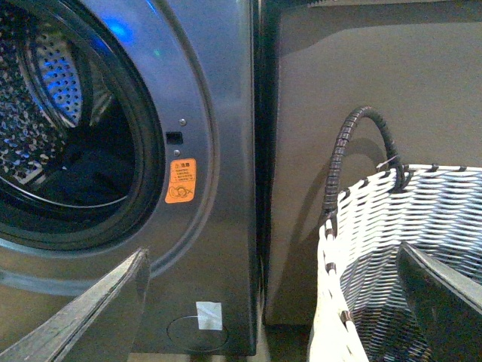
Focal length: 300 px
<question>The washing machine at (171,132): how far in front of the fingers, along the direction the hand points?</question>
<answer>Roughly 23.5 cm.</answer>
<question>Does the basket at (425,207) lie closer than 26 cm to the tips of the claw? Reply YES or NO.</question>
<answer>NO</answer>
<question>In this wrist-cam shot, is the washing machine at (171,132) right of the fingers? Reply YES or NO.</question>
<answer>NO</answer>
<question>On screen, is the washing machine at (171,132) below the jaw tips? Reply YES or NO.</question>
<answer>NO.</answer>
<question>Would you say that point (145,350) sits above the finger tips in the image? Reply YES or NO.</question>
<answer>NO.</answer>
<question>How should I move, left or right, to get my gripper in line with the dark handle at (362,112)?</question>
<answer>Hmm, right.</answer>
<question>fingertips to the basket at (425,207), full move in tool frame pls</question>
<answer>The hand-frame displacement from the fingertips to the basket at (425,207) is 21.3 cm to the right, 13.3 cm down and 22.1 cm forward.</answer>
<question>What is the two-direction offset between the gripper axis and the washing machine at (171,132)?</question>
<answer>Shift 8.5 cm to the left and 4.4 cm down.</answer>
